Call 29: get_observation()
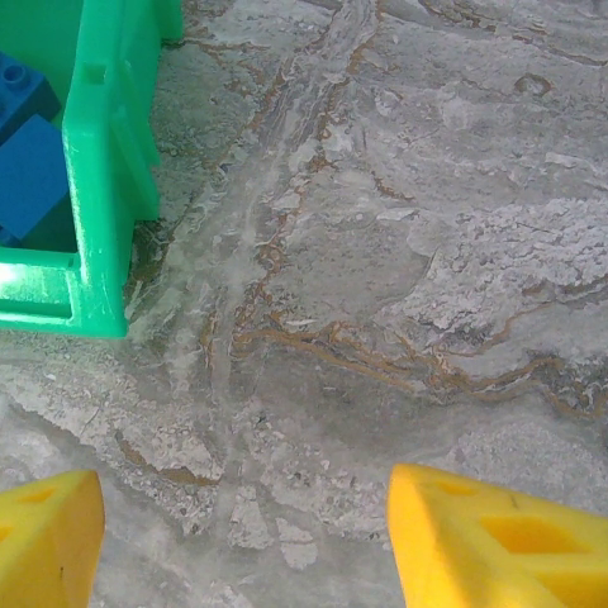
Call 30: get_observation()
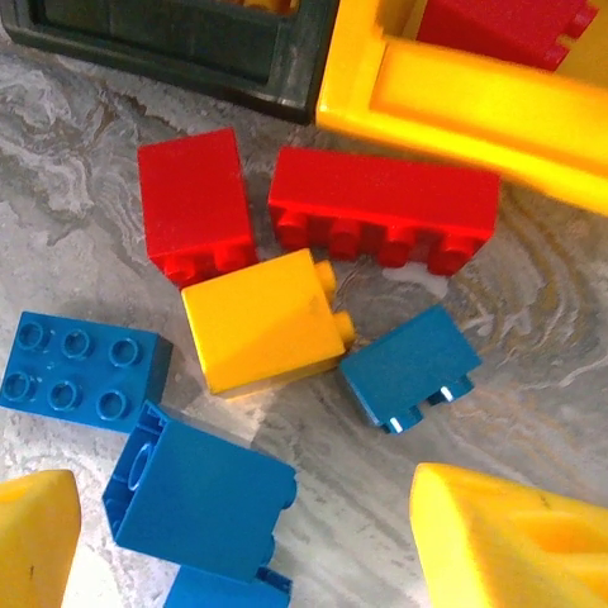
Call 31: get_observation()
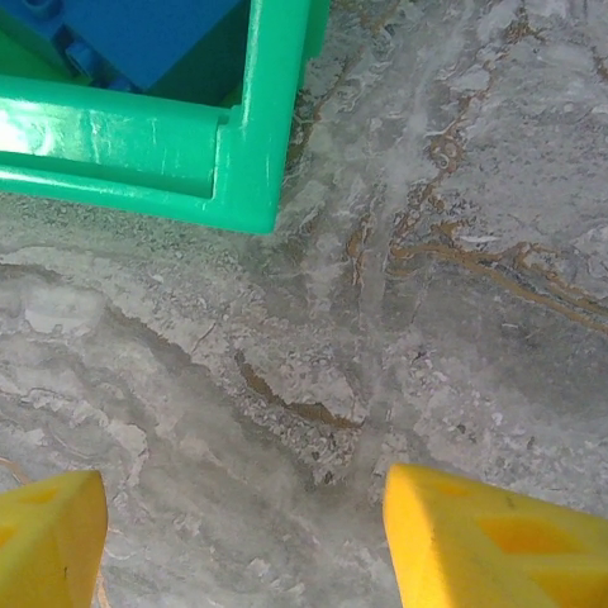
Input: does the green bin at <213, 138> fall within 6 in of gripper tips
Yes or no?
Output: yes
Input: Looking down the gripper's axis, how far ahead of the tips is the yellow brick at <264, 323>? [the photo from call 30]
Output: ~2.1 in
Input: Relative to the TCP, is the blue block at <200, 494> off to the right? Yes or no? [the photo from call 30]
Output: no
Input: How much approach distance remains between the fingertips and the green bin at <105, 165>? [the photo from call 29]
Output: ~2.4 in
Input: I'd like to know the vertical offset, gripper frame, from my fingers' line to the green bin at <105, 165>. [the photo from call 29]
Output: up 2.0 in
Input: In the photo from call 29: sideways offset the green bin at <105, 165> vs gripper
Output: left 1.4 in
